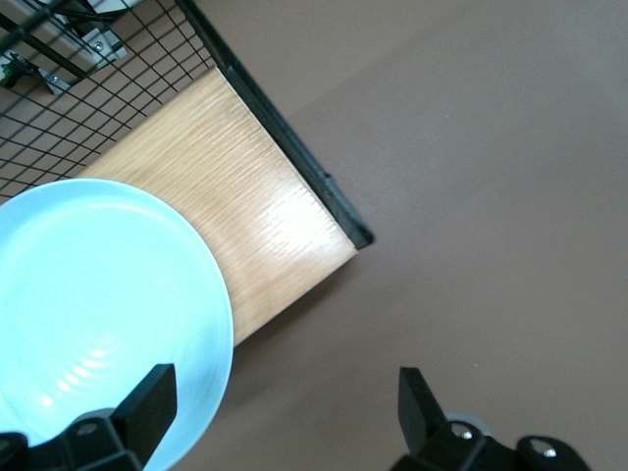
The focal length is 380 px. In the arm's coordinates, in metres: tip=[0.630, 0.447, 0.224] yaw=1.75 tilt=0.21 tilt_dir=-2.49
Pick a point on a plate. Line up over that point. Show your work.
Plate: at (114, 291)
Where the gripper would land: (326, 310)
Offset right in the image ≈ -0.123 m
Offset up in the image ≈ 0.031 m
Image right, in the arm's axes = (cos(yaw), sin(yaw)) = (cos(1.75), sin(1.75)) = (-0.178, 0.984)
Image up, in the arm's axes = (-sin(yaw), cos(yaw)) = (-0.984, -0.178)
Move = offset right × image right + offset up × image up = -0.123 × (-0.178, 0.984) + 0.031 × (-0.984, -0.178) = (-0.009, -0.127) m
New position = tip + move = (0.630, 0.447) + (-0.009, -0.127) = (0.621, 0.320) m
Distance to move = √((-0.009)² + (-0.127)²) = 0.127 m
Lined up before the move (within 0.02 m)? 0.127 ≥ 0.02, so no
